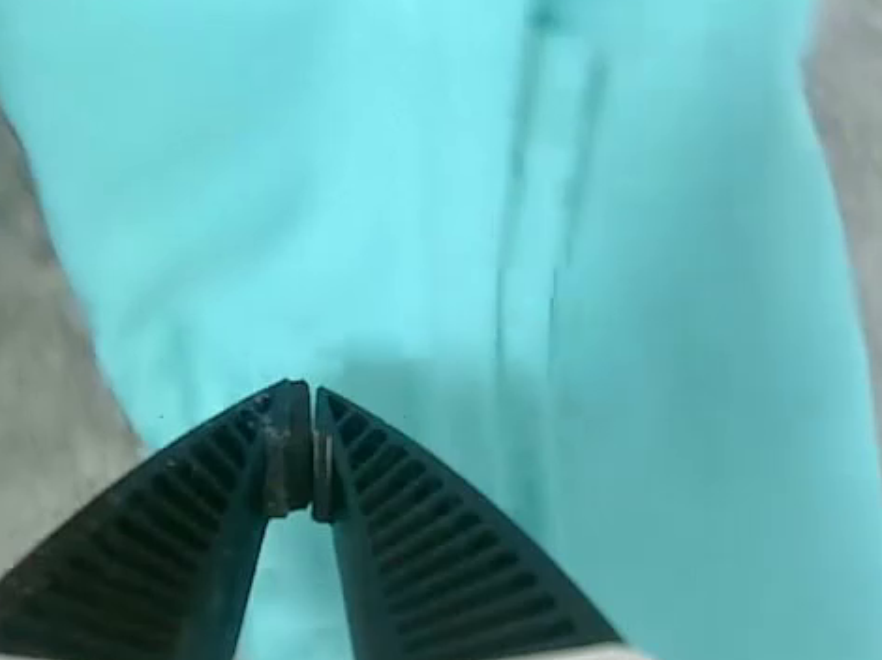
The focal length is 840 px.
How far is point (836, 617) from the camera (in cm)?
18.1
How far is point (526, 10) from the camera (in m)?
0.141
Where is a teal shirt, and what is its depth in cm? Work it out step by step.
Position in the image: (456, 194)
Endpoints: (90, 333), (842, 231)
Size in pixels = √((842 - 90)² + (333 - 231)²) = 759 px
Actual size ≈ 13.9 cm
Distance = focal length · actual size / size in pixels = 840 · 13.9 / 759 = 15.4 cm
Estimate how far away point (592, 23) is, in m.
0.143
